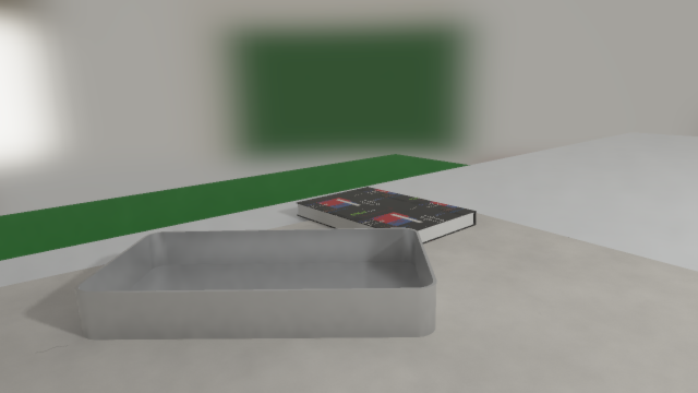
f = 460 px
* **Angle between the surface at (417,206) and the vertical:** 90 degrees
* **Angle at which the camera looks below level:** 14 degrees
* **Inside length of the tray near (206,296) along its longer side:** 0.248 metres
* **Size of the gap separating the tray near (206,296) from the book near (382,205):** 0.030 metres
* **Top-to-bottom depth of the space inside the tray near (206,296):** 0.033 metres
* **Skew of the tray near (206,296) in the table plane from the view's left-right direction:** 1 degree
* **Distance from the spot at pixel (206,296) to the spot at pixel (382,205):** 0.308 metres
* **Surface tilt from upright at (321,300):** 0 degrees
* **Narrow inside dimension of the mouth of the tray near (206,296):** 0.129 metres
